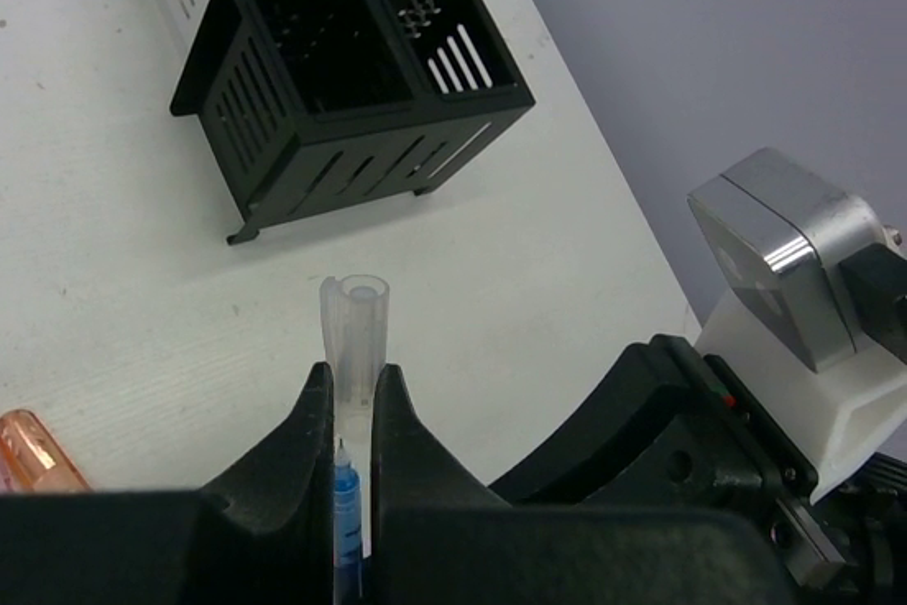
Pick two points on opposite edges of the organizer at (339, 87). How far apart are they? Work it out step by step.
True size ≈ 21.3 cm
Opposite edges: (198, 116), (500, 36)
Apparent size = sqrt((500 - 198)^2 + (116 - 36)^2) = 312 px
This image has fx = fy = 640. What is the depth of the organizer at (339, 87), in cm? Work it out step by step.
Distance = focal length * true size / apparent size = 640 * 21.3 / 312 = 43.7 cm
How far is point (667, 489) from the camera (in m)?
0.153
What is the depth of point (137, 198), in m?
0.408
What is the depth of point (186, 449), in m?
0.372
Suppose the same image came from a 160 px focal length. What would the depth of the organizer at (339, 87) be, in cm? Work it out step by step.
Distance = focal length * true size / apparent size = 160 * 21.3 / 312 = 10.9 cm
